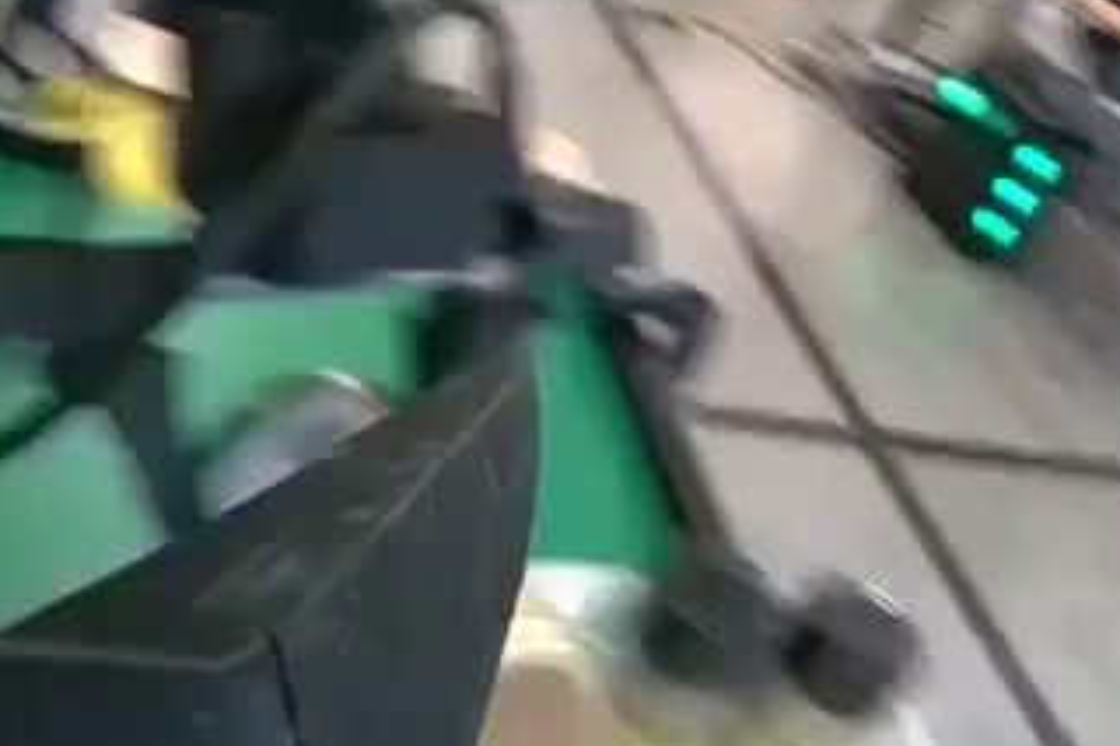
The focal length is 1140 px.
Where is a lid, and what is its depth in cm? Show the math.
Position in the image: (852, 639)
Edges: (806, 696), (890, 602)
Size in pixels = √((890 − 806)² + (696 − 602)²) = 126 px
Actual size ≈ 4.2 cm
Distance = focal length × actual size ÷ size in pixels = 1140 × 4.2 ÷ 126 = 38.0 cm
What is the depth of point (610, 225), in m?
0.32
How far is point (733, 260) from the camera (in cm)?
288.2
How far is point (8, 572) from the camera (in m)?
0.37
